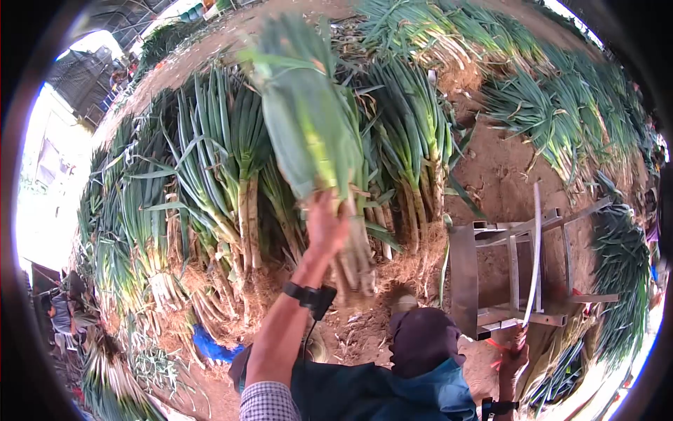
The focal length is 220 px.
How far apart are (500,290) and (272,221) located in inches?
37.66

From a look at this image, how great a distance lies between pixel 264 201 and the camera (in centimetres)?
64.9

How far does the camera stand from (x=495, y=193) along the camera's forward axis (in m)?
0.818

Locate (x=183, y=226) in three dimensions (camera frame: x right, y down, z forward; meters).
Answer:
(-0.599, 0.034, 0.625)

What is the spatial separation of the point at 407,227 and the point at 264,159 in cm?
52.3

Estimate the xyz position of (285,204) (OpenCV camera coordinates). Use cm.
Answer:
(-19.2, -4.2, 65.9)

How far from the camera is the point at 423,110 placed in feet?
2.298

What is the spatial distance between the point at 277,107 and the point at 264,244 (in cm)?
40.5

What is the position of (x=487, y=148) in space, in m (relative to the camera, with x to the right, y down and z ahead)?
(0.693, -0.337, 0.861)

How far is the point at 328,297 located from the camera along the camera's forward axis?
38.8 cm

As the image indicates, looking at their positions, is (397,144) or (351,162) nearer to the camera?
(351,162)

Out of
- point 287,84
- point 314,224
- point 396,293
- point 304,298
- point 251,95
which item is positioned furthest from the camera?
point 396,293

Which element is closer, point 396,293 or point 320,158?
point 320,158

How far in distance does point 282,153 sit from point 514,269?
79.8cm

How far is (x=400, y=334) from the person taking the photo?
0.331 metres

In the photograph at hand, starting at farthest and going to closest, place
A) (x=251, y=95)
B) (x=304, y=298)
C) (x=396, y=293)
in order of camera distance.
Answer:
(x=396, y=293), (x=251, y=95), (x=304, y=298)

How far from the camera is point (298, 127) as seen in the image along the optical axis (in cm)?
47.0

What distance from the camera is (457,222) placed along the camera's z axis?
2.603ft

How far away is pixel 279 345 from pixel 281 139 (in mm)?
457

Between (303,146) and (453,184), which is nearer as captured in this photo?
(303,146)

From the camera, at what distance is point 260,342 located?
283 millimetres

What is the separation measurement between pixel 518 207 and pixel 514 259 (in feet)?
1.283

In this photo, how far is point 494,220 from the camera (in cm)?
79.4
